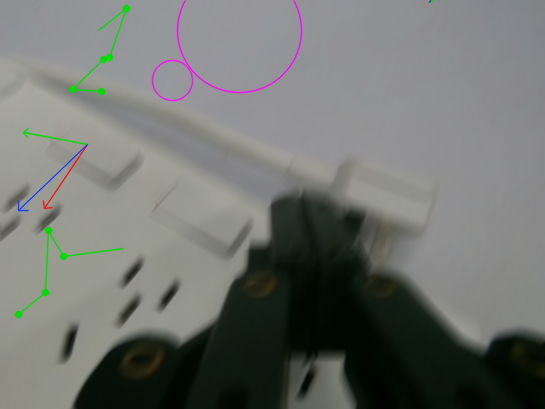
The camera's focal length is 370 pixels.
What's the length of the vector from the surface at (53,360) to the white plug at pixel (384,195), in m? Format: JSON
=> {"value_m": 0.108}
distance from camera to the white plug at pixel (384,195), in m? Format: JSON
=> {"value_m": 0.127}
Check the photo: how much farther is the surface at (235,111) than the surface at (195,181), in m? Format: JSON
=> {"value_m": 0.058}
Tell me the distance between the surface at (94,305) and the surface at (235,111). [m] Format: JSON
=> {"value_m": 0.118}
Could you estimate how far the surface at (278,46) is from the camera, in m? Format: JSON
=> {"value_m": 0.223}
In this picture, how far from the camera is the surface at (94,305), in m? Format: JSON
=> {"value_m": 0.097}
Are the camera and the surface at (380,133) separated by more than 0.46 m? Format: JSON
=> {"value": false}
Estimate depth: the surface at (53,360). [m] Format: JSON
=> {"value_m": 0.088}
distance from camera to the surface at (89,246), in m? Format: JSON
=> {"value_m": 0.105}
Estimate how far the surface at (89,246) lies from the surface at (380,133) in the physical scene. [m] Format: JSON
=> {"value_m": 0.150}
